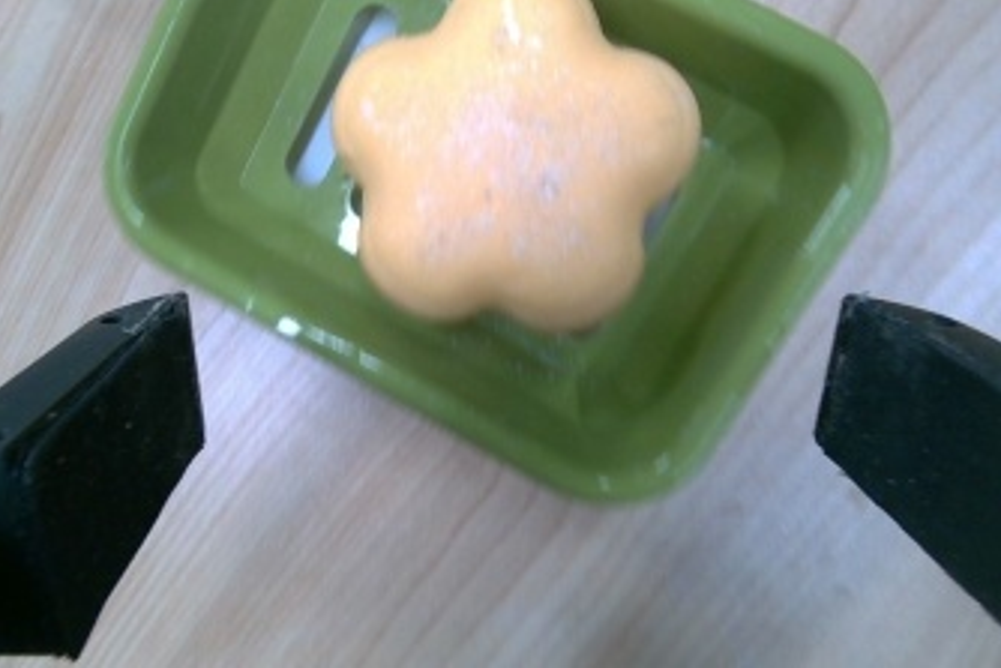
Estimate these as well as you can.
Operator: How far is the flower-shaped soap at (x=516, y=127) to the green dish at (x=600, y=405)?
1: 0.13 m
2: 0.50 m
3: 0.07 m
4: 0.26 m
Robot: 3
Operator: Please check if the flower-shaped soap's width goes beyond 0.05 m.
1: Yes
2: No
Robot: 1
